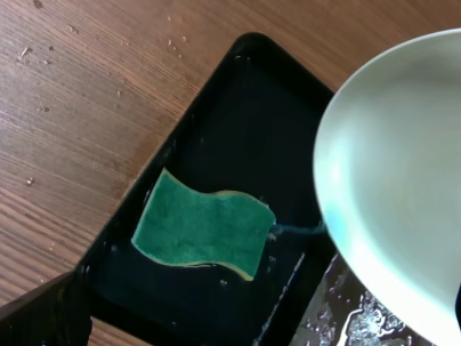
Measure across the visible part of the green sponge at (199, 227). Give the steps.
Actual size ≈ 11.3 cm
Opposite edges: (142, 210), (262, 247)
Apparent size = √((262 - 142)² + (247 - 210)²) = 126 px
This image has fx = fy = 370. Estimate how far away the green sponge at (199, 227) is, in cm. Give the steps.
Depth = focal length × actual size / apparent size = 370 × 11.3 / 126 = 33.2 cm
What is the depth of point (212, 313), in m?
0.34
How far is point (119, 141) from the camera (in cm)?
31.9
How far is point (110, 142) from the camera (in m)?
0.32
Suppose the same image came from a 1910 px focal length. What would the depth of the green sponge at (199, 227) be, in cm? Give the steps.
Depth = focal length × actual size / apparent size = 1910 × 11.3 / 126 = 171.3 cm
